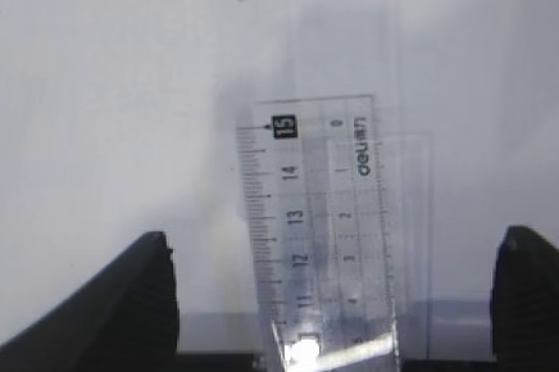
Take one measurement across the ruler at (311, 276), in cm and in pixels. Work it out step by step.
Physical span ≈ 2.9 cm
Endpoints: (256, 283), (390, 268)
Span in the image = √((390 − 256)² + (283 − 268)²) = 135 px
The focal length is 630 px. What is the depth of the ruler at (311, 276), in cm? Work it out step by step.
Depth = focal length × physical span ÷ span in the image = 630 × 2.9 ÷ 135 = 13.5 cm
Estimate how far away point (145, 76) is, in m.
0.148
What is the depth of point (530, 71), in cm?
14.1
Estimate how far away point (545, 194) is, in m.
0.144
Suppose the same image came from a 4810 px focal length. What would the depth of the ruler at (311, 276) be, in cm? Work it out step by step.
Depth = focal length × physical span ÷ span in the image = 4810 × 2.9 ÷ 135 = 103.3 cm
